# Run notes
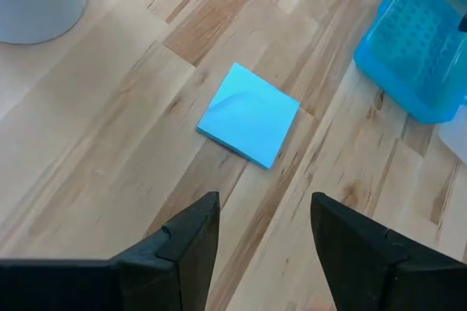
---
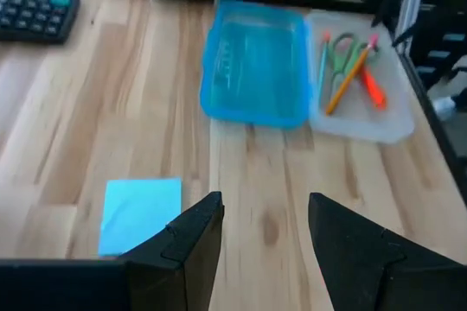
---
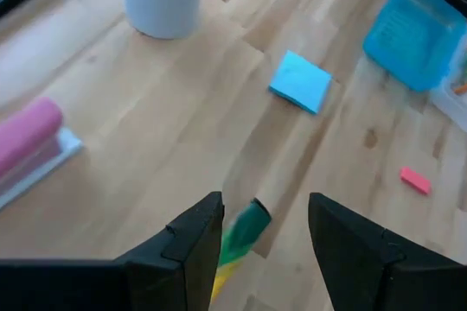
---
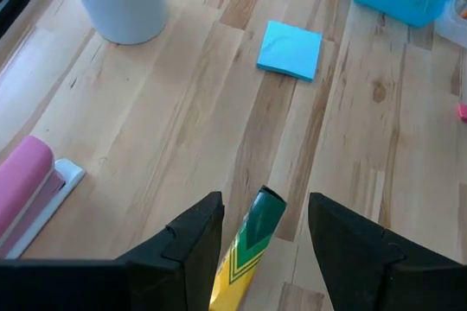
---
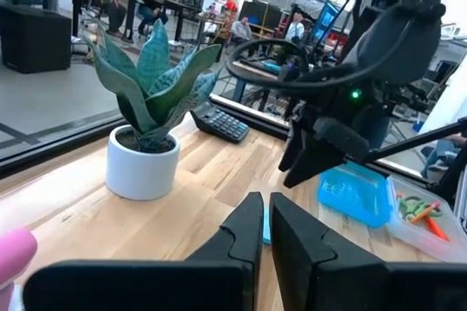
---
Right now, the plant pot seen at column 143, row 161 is 29.5 centimeters from the gripper tips.
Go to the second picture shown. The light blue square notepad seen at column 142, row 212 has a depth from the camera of 28.4 centimeters.
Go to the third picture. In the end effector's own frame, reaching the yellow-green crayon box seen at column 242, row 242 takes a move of 1.3 centimeters to the left, 9.6 centimeters down and 10.7 centimeters forward.
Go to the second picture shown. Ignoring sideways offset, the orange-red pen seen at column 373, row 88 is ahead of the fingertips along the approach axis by 32.9 centimeters.
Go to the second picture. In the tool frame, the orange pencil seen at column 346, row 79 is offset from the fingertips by 13.8 centimeters to the right, 2.4 centimeters up and 33.1 centimeters forward.
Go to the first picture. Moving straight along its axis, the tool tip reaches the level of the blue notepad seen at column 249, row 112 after 16.6 centimeters.
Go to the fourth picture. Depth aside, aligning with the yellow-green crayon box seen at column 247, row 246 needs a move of 0.8 centimeters to the left and 9.2 centimeters down.
